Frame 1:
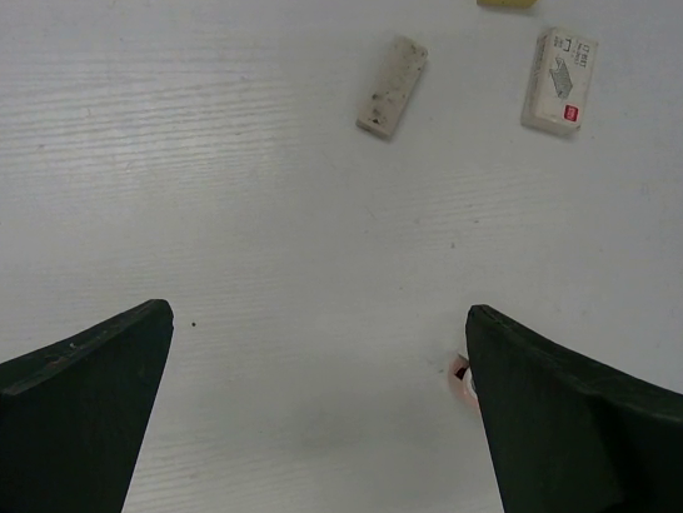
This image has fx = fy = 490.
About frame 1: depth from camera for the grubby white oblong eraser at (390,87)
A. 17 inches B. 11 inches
B

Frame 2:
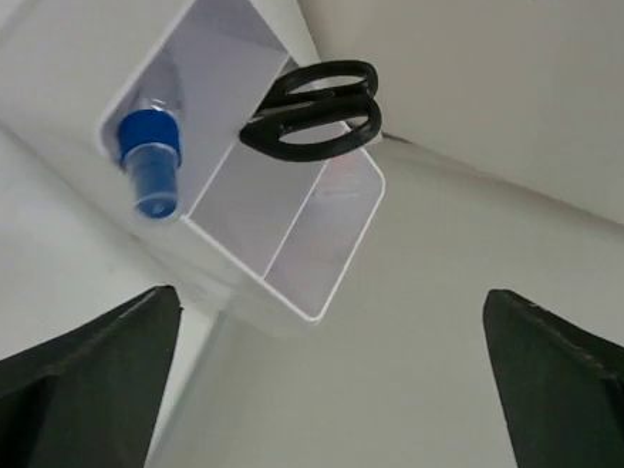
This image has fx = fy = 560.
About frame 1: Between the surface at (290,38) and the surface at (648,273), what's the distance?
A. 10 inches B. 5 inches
A

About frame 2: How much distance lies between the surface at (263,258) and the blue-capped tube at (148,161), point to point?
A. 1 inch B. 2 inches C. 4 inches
C

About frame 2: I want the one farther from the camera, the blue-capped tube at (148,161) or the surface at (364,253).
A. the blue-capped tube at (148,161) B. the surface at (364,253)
B

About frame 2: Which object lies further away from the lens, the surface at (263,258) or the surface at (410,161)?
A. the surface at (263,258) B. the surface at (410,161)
B

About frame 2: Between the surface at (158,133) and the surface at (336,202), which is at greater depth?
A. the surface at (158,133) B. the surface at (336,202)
B

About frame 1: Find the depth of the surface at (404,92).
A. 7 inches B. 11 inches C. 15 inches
B

